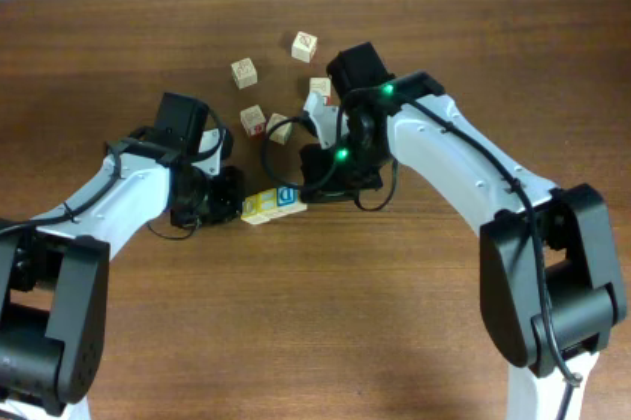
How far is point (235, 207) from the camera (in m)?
0.839
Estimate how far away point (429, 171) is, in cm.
61.6
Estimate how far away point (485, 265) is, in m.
0.523
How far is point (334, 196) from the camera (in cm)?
81.2
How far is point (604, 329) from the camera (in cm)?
52.9
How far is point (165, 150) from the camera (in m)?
0.700
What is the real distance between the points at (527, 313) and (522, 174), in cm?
11.2
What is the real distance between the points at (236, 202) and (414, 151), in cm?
27.9
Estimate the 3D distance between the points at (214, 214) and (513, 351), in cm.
42.1
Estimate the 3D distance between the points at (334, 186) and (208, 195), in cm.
15.1
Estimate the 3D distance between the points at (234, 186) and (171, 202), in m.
0.158
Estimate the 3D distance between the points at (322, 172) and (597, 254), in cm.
35.7
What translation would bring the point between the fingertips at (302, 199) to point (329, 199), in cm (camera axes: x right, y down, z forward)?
2.9, -0.1, -8.6
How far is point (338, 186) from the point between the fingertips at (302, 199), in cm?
10.3
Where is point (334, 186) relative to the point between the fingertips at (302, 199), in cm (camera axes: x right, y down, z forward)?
3.3, -1.7, -9.8
